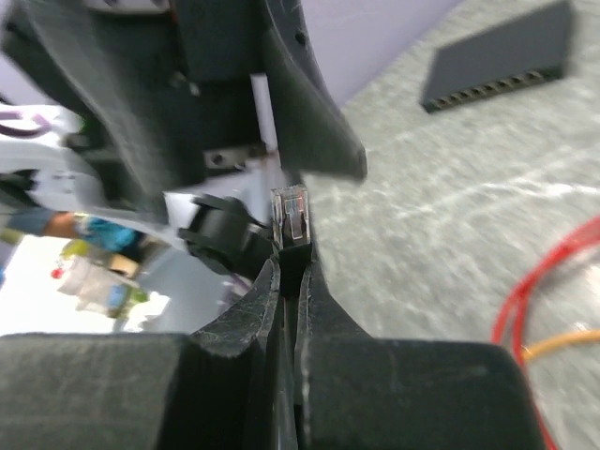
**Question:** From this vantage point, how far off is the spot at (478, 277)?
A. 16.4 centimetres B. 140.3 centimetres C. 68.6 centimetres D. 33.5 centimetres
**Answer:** D

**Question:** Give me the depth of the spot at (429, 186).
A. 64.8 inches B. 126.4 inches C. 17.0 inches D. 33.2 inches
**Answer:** C

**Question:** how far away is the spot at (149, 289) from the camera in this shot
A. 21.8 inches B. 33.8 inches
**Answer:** B

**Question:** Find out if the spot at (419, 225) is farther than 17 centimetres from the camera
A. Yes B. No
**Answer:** A

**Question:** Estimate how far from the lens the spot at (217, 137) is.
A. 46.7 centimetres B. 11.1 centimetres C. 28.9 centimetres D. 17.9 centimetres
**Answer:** D

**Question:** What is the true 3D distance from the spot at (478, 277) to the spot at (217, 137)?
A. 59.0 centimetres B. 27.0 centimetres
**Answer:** B

